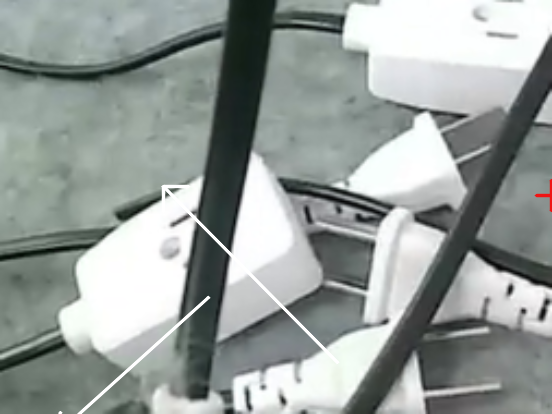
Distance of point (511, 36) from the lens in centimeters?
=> approximately 19.6 centimetres
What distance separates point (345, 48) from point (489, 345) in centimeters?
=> approximately 9.3 centimetres
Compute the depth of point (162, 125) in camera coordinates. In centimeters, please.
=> approximately 23.8 centimetres
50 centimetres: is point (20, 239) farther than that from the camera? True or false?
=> false
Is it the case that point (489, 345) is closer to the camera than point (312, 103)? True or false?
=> true
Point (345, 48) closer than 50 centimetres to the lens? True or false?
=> true
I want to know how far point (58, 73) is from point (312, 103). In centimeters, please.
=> approximately 7.8 centimetres
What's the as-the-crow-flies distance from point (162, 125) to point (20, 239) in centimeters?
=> approximately 4.8 centimetres
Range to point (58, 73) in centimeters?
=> approximately 25.7 centimetres
